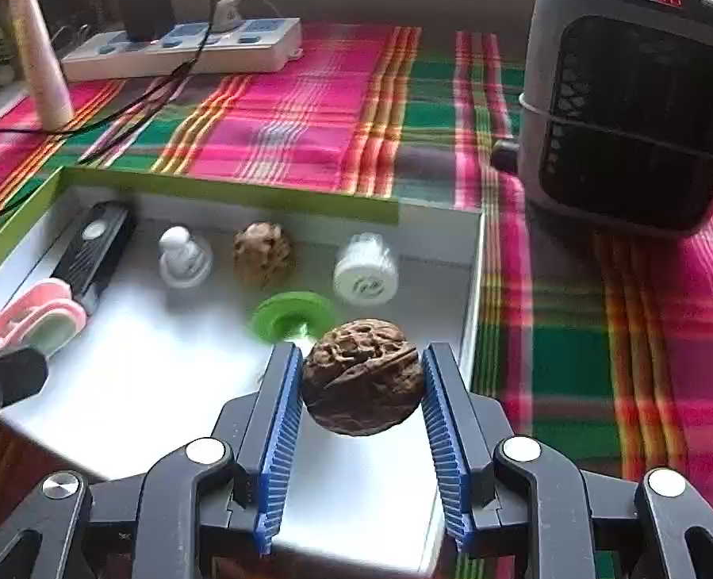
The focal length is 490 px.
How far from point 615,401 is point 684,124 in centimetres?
12.6

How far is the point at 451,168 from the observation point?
273 mm

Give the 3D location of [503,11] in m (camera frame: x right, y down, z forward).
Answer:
(0.165, -0.305, 0.462)

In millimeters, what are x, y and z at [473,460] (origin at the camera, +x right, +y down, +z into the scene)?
(20, 30, 79)

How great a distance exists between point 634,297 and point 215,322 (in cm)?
19.7

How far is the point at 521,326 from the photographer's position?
20.6 centimetres

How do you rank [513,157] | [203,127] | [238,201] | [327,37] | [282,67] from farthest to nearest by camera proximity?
1. [327,37]
2. [282,67]
3. [203,127]
4. [513,157]
5. [238,201]

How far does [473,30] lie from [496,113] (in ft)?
0.769

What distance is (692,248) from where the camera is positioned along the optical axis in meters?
0.228

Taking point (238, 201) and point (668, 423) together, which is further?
point (238, 201)

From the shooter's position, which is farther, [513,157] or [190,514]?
[513,157]

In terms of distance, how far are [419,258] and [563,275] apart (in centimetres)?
7.1

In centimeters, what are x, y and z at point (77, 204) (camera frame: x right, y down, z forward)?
(-17.3, -4.9, 26.4)

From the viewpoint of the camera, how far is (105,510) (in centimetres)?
6.9

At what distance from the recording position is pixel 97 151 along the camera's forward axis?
0.315 meters

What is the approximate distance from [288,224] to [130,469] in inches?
5.24

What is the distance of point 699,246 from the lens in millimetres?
229

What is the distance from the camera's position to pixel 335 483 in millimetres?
166

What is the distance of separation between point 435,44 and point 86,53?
1.171 ft

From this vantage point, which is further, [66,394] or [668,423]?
[66,394]

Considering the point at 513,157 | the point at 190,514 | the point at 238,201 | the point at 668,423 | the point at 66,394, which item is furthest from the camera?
the point at 513,157

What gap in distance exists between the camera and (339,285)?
203mm

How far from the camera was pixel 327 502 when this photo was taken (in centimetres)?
16.1
